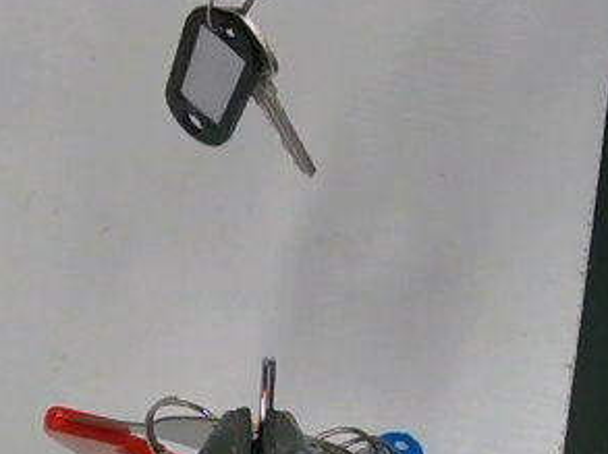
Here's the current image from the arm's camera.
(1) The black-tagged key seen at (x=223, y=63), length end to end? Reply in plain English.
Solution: I make the black-tagged key seen at (x=223, y=63) about 0.031m.
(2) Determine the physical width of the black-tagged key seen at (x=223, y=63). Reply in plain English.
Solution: It measures about 0.021m.
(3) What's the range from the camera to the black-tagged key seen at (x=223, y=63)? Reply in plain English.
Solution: Around 0.189m.
